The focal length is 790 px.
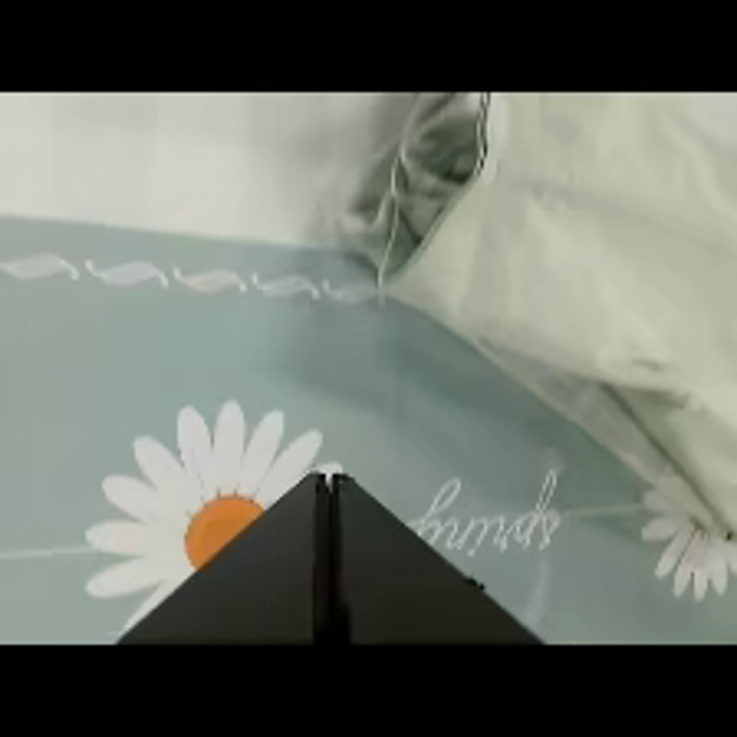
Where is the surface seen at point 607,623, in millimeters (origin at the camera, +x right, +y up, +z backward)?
(150, -138, -450)

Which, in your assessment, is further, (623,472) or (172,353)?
(623,472)

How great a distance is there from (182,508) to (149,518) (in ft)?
0.046

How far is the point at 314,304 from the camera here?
13.92 inches

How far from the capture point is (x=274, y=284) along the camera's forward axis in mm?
344

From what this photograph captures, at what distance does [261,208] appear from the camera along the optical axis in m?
0.340

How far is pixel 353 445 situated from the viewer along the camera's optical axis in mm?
366

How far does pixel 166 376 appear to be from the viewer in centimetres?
32.3

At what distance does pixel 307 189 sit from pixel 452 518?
17.5 cm

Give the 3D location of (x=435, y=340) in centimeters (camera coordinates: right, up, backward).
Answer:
(4.5, 2.0, -38.5)

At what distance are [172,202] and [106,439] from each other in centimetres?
9.9

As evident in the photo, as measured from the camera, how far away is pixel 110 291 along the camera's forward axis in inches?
12.27

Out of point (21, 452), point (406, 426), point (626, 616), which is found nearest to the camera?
point (21, 452)

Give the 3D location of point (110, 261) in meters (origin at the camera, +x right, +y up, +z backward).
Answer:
(-0.092, 0.047, -0.311)

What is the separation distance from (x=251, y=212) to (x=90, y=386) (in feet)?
0.327

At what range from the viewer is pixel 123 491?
0.316m

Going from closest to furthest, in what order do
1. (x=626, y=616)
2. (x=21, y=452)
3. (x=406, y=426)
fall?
(x=21, y=452) → (x=406, y=426) → (x=626, y=616)

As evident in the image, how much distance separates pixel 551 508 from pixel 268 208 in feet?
0.720

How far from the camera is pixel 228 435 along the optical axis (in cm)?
33.7

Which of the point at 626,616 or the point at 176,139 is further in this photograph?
the point at 626,616

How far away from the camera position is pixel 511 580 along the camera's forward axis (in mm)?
415

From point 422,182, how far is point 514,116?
67 mm

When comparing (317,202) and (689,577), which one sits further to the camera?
(689,577)
